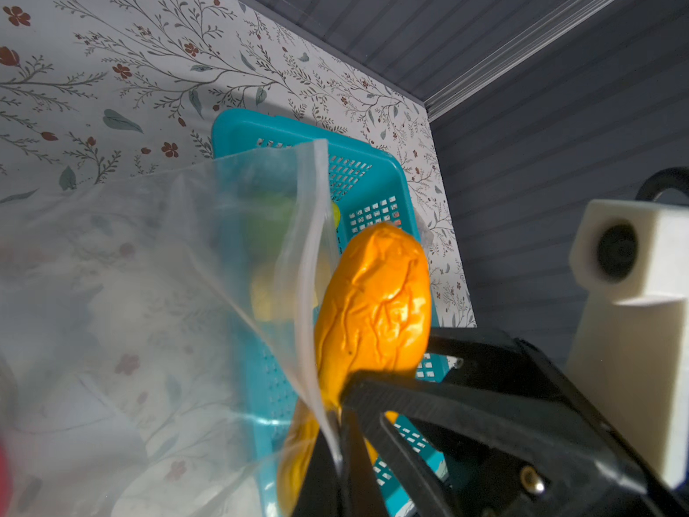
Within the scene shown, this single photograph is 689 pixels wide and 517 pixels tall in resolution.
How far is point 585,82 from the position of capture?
1.905ft

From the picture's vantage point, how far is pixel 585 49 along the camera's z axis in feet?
1.900

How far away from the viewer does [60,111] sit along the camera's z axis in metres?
0.251

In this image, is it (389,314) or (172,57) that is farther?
(172,57)

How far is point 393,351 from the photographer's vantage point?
10.7 cm

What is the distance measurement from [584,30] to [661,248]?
73.1 cm

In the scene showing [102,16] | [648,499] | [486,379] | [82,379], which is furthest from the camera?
[102,16]

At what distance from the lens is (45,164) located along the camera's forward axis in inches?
9.31

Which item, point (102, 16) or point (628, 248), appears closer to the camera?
point (628, 248)

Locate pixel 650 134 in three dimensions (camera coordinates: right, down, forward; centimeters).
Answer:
(52.5, -19.9, 52.0)

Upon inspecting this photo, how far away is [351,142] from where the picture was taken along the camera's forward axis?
350 millimetres

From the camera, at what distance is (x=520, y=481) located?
0.336ft

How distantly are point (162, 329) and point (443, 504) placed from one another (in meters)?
0.252

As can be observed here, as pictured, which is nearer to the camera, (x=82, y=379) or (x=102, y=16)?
(x=82, y=379)

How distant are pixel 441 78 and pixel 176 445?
2.689ft

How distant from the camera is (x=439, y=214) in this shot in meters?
0.684

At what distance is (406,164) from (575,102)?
34.2 centimetres

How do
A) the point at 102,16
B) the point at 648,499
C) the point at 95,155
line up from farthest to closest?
the point at 102,16 > the point at 95,155 > the point at 648,499

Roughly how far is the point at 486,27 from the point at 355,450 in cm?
76.4

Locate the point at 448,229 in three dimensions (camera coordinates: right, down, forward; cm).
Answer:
(24.2, -6.2, 69.8)

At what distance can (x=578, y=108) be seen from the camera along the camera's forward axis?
1.935 feet

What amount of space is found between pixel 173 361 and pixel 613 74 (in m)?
0.812

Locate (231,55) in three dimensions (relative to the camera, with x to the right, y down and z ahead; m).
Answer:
(-0.149, -0.250, 0.385)
